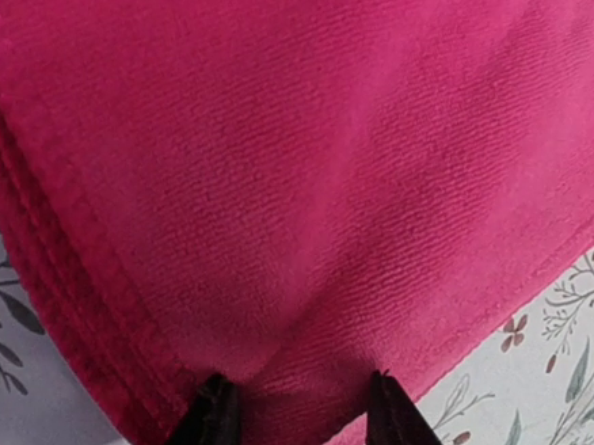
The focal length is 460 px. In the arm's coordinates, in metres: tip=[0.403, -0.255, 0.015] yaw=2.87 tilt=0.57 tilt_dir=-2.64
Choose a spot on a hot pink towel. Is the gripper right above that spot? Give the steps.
Hot pink towel: at (300, 106)
Going straight down, the gripper lands at: (302, 395)
Offset right in the image ≈ -0.001 m
Offset up in the image ≈ 0.063 m
Image right, in the arm's axes = (cos(yaw), sin(yaw)) = (cos(2.87), sin(2.87)) = (-0.963, 0.268)
Image up, in the arm's axes = (-sin(yaw), cos(yaw)) = (-0.268, -0.963)
Move = offset right × image right + offset up × image up = -0.001 × (-0.963, 0.268) + 0.063 × (-0.268, -0.963) = (-0.016, -0.061) m
Target = tip + move = (0.403, -0.255) + (-0.016, -0.061) = (0.387, -0.316) m
Length of the move = √((-0.016)² + (-0.061)²) = 0.063 m
Lined up (within 0.02 m)? 0.063 ≥ 0.02, so no
